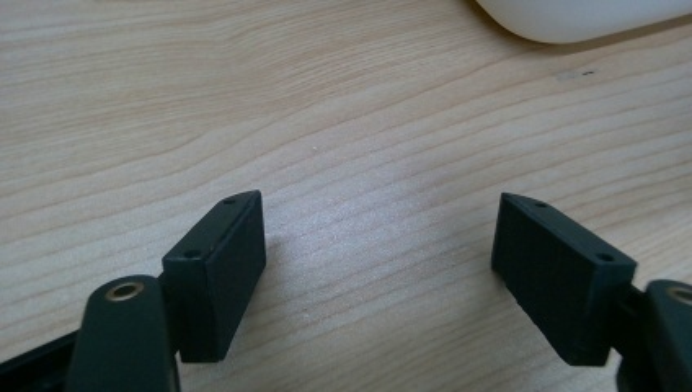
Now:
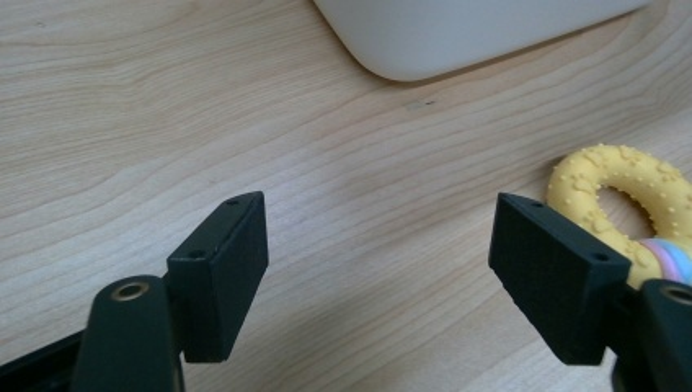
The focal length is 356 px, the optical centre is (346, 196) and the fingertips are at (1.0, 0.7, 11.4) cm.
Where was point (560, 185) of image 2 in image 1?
out of view
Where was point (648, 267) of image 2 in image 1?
out of view
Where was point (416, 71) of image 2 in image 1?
[570, 31]
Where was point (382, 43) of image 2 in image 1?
out of view
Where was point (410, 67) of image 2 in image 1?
[561, 27]
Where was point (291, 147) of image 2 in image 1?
[413, 116]
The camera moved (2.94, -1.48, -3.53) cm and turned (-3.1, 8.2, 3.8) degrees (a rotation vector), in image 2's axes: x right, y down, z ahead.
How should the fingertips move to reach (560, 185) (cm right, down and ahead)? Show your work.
In image 1: out of view, so can't triangulate
Estimated depth ≈ 15.5 cm
Right of the camera = (x − centre x) × depth ÷ focal length = (560 − 346) × 15.5 ÷ 356 = 9.3 cm
Down from the camera = (y − centre y) × depth ÷ focal length = (185 − 196) × 15.5 ÷ 356 = -0.5 cm
Offset = (right, down, depth) − fingertips = (9.3, -0.5, 15.5) − (1.0, 0.7, 11.4) = (8.3, -1.2, 4.1) cm
Between the fingers? no
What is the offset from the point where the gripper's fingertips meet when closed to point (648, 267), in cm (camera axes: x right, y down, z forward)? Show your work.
In image 1: out of view, so can't triangulate
Estimated depth ≈ 13.6 cm
Right of the camera ≈ 11.7 cm
Down from the camera ≈ 2.7 cm
Offset = (right, down, depth) − fingertips = (11.7, 2.7, 13.6) − (1.0, 0.7, 11.4) = (10.7, 2.0, 2.2) cm
Between the fingers? no
